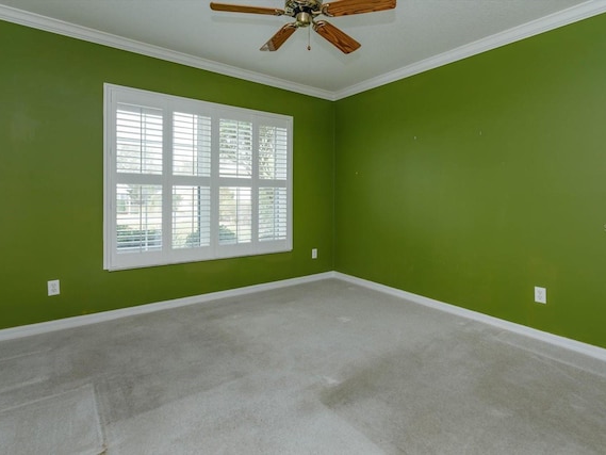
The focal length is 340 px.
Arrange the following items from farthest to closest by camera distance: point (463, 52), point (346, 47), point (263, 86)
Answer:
point (263, 86) > point (463, 52) > point (346, 47)

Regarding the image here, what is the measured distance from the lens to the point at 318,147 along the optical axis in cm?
468

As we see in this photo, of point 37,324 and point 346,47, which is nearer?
point 346,47

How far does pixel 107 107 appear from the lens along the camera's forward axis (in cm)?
310

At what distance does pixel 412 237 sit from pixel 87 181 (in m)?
3.29

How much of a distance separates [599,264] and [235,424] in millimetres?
2736

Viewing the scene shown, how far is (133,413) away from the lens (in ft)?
5.98

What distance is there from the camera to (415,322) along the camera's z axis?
319cm

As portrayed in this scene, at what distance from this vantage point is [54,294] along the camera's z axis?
9.73 ft

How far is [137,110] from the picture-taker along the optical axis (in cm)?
324

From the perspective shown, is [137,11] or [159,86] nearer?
[137,11]

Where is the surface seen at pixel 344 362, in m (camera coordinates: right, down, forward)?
(0.29, 0.95, 2.41)

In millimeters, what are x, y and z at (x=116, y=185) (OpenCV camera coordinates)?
(-1714, -382, 3157)

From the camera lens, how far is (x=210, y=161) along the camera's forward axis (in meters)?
3.70

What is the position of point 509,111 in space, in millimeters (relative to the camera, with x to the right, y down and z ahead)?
(1795, -1008, 2973)

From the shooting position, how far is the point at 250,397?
1981mm

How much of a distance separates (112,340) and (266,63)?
9.92 ft

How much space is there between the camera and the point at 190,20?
2.78 m

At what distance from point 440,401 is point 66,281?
3.09 m

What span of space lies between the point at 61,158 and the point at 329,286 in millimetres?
3145

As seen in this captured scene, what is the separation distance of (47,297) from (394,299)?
11.0 feet

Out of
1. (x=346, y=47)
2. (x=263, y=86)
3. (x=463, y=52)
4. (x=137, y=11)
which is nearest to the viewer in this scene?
(x=346, y=47)

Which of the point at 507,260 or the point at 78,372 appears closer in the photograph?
the point at 78,372
